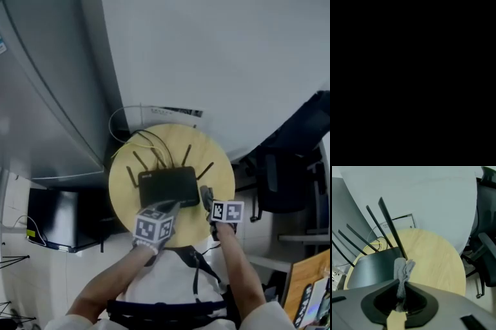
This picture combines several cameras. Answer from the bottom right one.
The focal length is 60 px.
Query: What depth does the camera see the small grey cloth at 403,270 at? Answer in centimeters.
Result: 11.2 centimeters.
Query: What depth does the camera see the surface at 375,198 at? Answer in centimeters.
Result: 31.7 centimeters.
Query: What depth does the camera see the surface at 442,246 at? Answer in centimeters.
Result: 25.7 centimeters.
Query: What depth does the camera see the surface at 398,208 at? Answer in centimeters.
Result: 38.0 centimeters.
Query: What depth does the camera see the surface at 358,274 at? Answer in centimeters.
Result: 18.0 centimeters.
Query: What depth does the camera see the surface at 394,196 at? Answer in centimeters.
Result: 32.3 centimeters.
